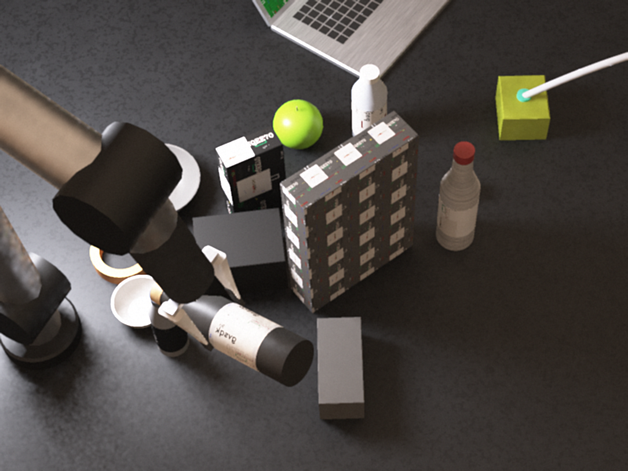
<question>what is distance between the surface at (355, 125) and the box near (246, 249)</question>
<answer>approximately 0.31 meters</answer>
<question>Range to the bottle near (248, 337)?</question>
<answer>approximately 1.47 meters</answer>
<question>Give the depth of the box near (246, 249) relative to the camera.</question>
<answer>approximately 1.89 meters</answer>
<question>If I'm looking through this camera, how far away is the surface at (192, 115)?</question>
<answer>approximately 2.14 meters</answer>
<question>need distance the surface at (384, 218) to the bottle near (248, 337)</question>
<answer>approximately 0.44 meters</answer>
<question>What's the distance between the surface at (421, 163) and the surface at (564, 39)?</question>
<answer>approximately 0.37 meters</answer>
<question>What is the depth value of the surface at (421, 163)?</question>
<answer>approximately 2.07 meters</answer>
